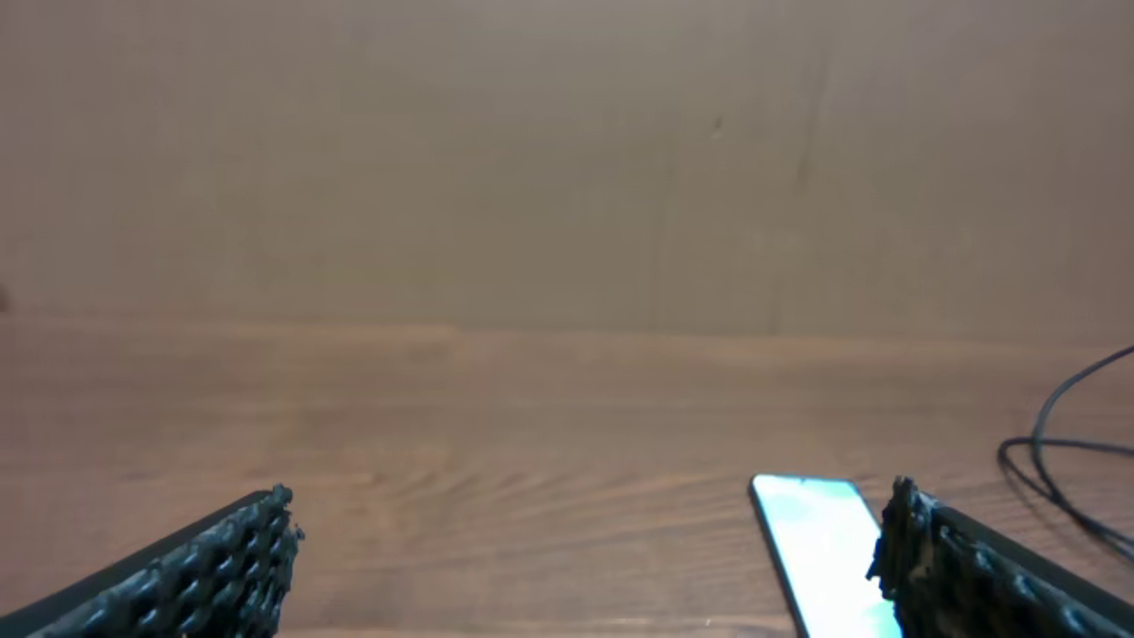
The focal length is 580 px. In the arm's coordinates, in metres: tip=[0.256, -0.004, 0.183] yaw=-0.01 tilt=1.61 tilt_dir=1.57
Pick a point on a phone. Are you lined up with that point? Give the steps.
Phone: at (817, 520)
Spot straight below the gripper: below the picture
Offset right in the picture ≈ 0.179 m
Offset up in the picture ≈ 0.218 m
Picture right, in the arm's axes = (cos(yaw), sin(yaw)) = (cos(-0.01), sin(-0.01)) = (1.000, -0.010)
Picture up, in the arm's axes = (-sin(yaw), cos(yaw)) = (0.010, 1.000)
Move = offset right · picture right + offset up · picture up = 0.179 · (1.000, -0.010) + 0.218 · (0.010, 1.000) = (0.181, 0.216) m
Goal = tip + move = (0.256, -0.004) + (0.181, 0.216) = (0.437, 0.212) m
Distance to move = √(0.181² + 0.216²) = 0.282 m
Lined up (within 0.02 m)? 0.282 ≥ 0.02, so no
